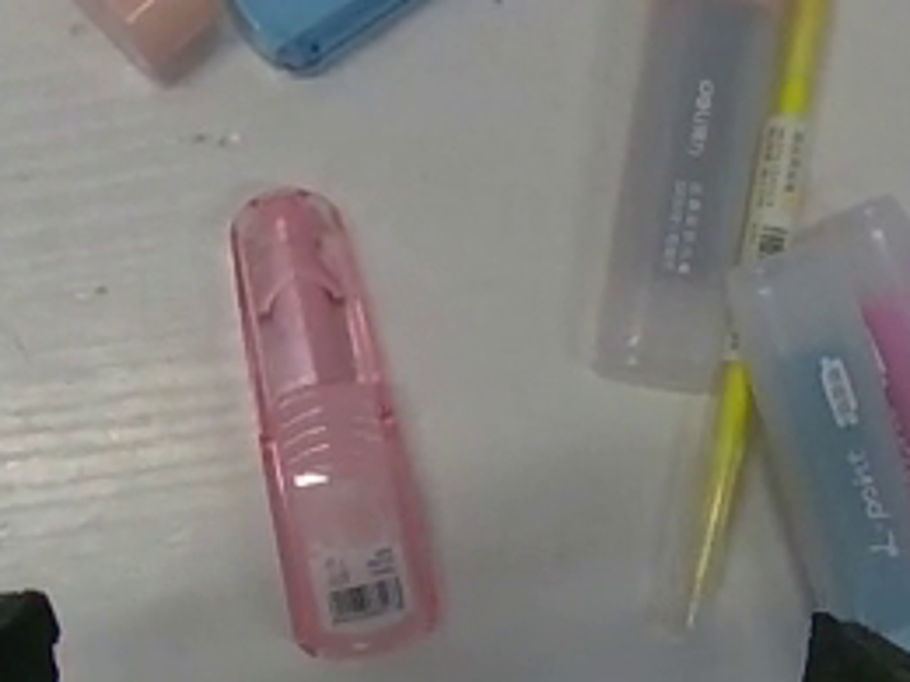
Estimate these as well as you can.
Point to the thin yellow pen, then give the depth in millimetres.
Answer:
column 764, row 232, 265 mm
Can you estimate how wide the pink case at column 330, row 424 actually is, in millimetres? Just the number.
Answer:
25
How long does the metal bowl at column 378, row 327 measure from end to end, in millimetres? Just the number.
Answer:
not in view
